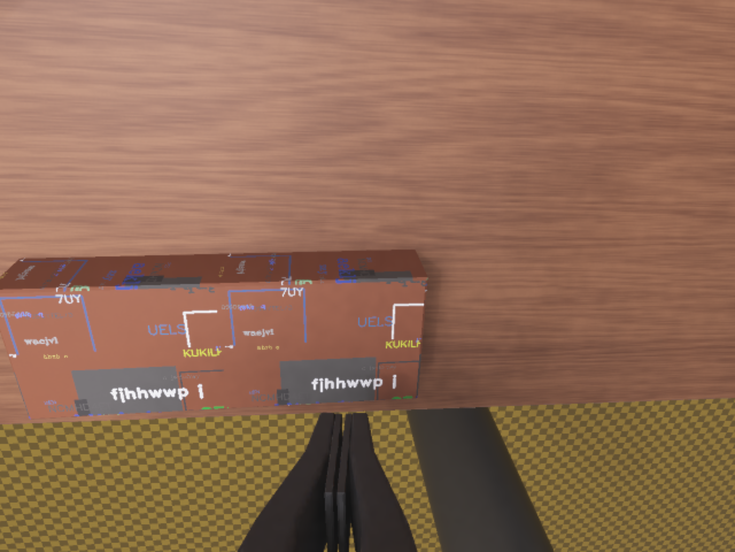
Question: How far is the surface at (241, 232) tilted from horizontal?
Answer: 0°

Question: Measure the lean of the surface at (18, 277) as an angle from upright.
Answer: 0°

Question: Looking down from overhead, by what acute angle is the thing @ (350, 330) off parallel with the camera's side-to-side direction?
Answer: 1°

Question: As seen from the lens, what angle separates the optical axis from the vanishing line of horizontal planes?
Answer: 62°

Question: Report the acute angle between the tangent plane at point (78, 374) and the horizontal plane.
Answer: 0°

